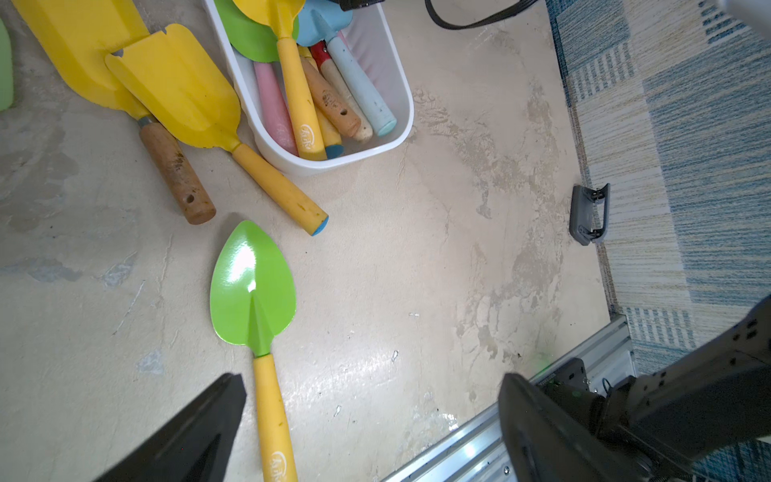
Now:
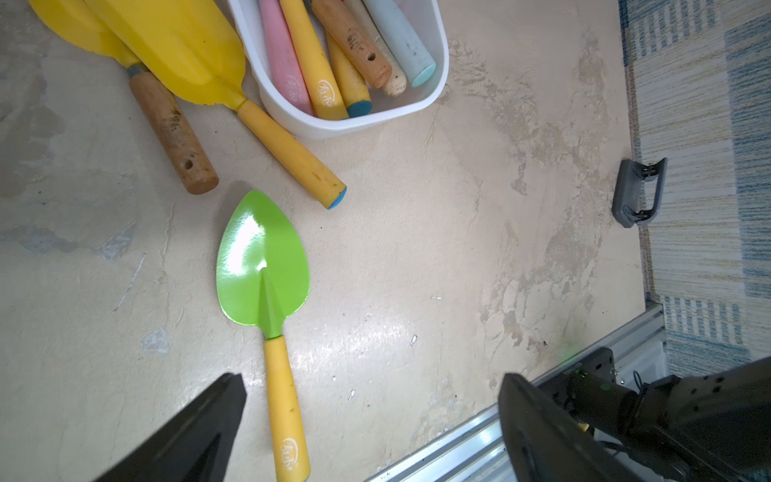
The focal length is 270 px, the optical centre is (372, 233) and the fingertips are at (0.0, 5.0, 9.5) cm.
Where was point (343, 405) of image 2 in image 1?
[329, 422]
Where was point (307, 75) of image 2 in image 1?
[295, 122]
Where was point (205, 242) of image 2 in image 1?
[200, 268]
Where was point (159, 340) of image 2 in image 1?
[154, 361]
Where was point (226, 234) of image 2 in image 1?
[220, 260]
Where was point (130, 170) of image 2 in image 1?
[134, 205]
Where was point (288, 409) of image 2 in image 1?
[277, 424]
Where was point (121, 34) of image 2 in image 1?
[135, 92]
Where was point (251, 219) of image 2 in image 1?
[243, 246]
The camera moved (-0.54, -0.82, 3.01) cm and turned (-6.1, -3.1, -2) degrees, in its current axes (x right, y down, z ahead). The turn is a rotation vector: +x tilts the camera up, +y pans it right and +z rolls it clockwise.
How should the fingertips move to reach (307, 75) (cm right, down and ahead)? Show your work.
Match in image 1: (295, 122)
Lens distortion: small, but non-square pixels can throw off triangulation
Depth by eye ≈ 20.9 cm
Right of the camera ≈ -5.0 cm
Down from the camera ≈ -11.5 cm
Offset = (right, down, depth) − fingertips = (-5.0, -11.5, 20.9) − (0.0, 5.0, 9.5) = (-5.0, -16.5, 11.4) cm
Is that point where the fingertips would close? no
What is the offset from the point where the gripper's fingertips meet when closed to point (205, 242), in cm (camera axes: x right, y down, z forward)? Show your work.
Match in image 1: (200, 268)
Lens distortion: small
Corrected for the turn = (200, 268) rotated by (6.1, 3.1, 2) degrees = (220, 233)
Parallax in x = 220 − 205 = 15 px
Pixels from centre = 220 − 372 = -152 px
Depth = (focal length × move right − pixels from centre × move ahead) / parallax = (270 × (-0.54) − (-152) × 3.01) / 15 = (-145.8 − (-457.52)) / 15 = 311.72 / 15 = 20.8 cm
Right of the camera = (x − centre x) × depth / focal length = (205 − 372) × 20.8 / 270 = -12.9 cm
Down from the camera = (y − centre y) × depth / focal length = (242 − 233) × 20.8 / 270 = 0.7 cm
Offset = (right, down, depth) − fingertips = (-12.9, 0.7, 20.8) − (0.0, 5.0, 9.5) = (-12.9, -4.3, 11.3) cm
Is that point where the fingertips would close? no
